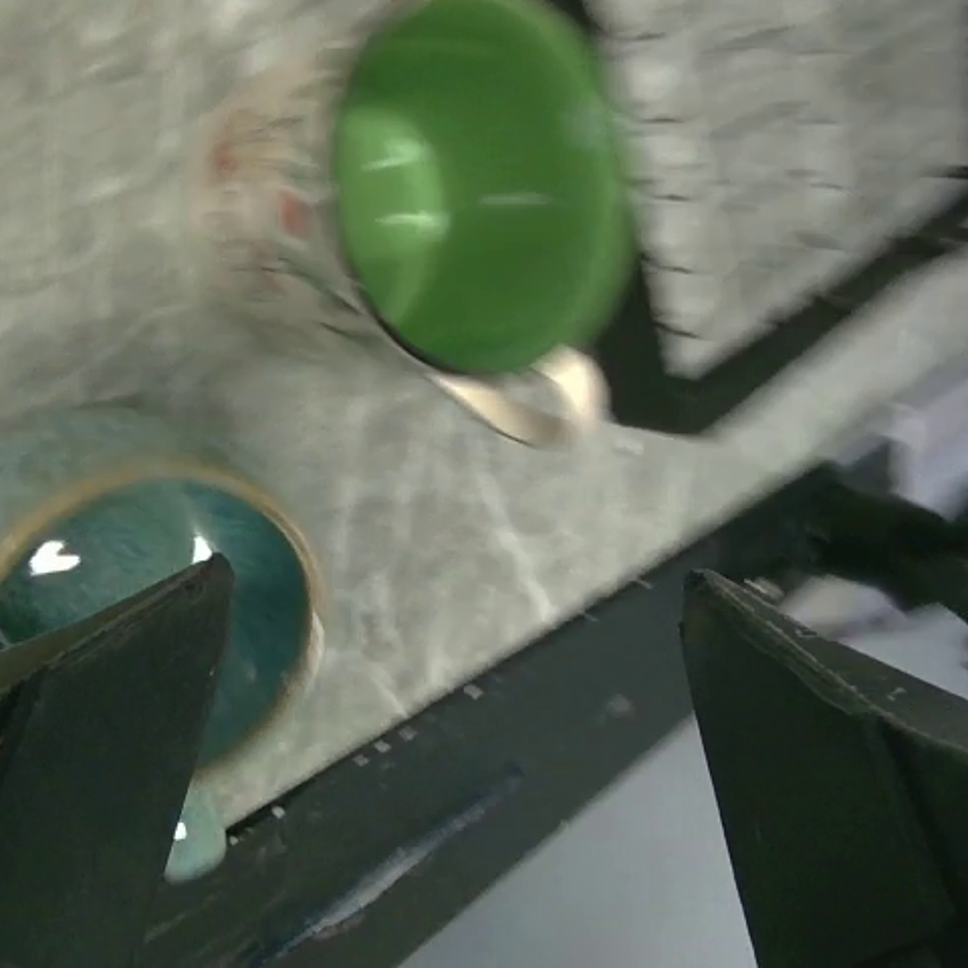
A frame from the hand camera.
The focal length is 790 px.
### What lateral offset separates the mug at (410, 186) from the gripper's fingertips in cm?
2.3 left

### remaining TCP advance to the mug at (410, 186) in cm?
18.1

